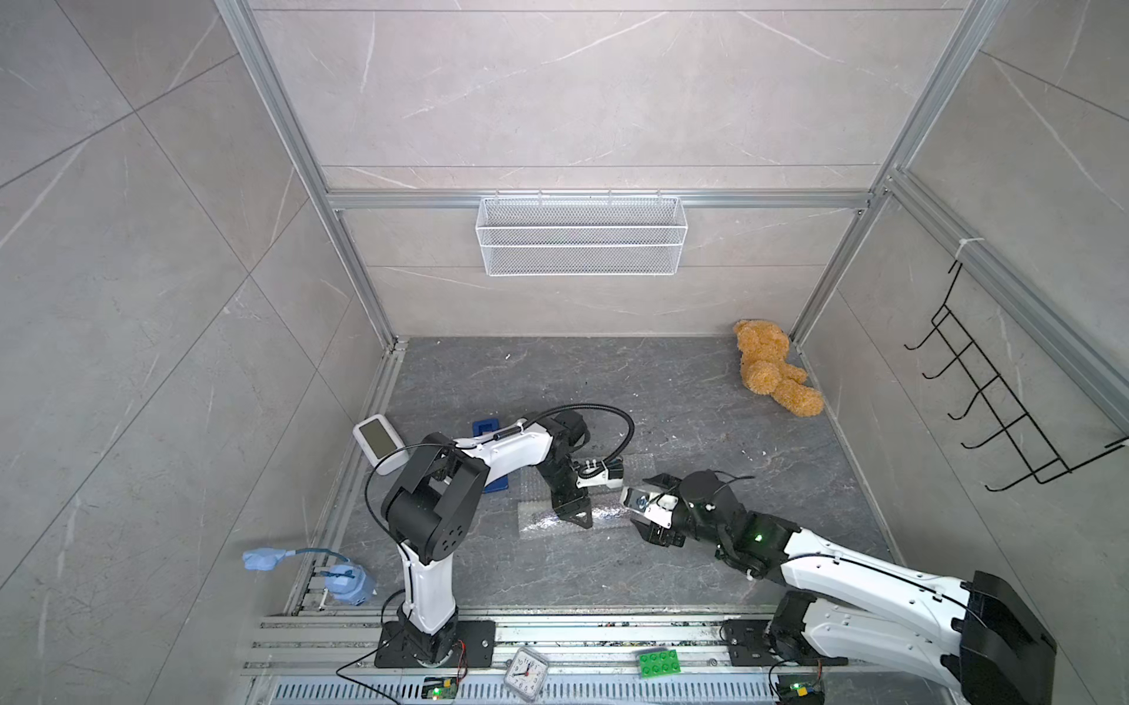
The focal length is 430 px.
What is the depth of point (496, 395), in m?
1.11
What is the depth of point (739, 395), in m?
1.11
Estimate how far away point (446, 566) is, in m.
0.58
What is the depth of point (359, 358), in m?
1.13
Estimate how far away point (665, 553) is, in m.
0.86
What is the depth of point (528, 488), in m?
0.94
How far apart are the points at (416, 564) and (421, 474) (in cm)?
12.1
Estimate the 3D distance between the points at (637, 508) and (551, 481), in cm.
18.1
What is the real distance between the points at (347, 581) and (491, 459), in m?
0.42
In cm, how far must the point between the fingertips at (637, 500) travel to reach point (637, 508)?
13.8
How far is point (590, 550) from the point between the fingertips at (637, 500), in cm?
15.2
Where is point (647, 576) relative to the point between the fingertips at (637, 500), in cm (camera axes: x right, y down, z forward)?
2.2, 15.3, 1.7
